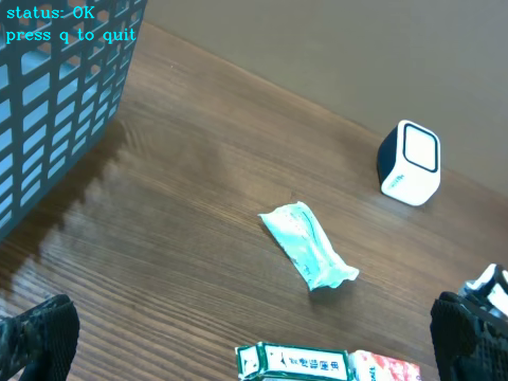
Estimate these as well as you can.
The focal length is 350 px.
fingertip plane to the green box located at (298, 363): 138 millimeters
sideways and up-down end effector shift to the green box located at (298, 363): right by 39 millimeters / down by 203 millimeters
